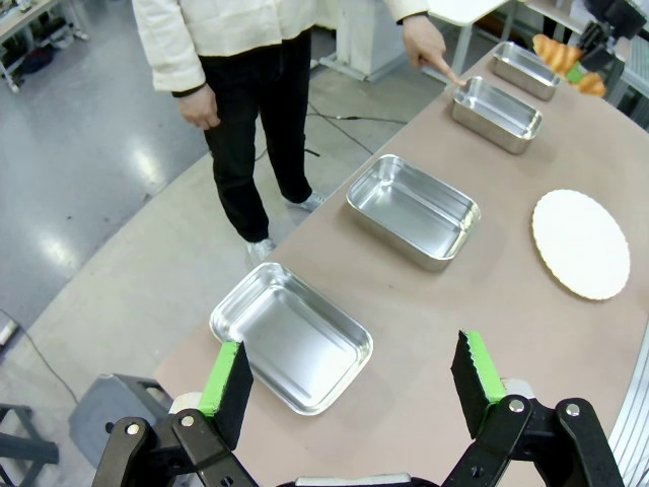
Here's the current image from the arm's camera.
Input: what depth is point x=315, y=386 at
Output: about 17.6 in
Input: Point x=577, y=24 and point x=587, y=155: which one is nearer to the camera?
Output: point x=587, y=155
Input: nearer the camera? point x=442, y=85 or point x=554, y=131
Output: point x=554, y=131
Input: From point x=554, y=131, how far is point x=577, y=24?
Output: about 38.8 in
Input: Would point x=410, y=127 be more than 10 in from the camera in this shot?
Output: yes
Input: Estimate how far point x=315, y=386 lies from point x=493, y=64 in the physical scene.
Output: about 33.0 in
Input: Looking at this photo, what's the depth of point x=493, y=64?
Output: about 30.5 in
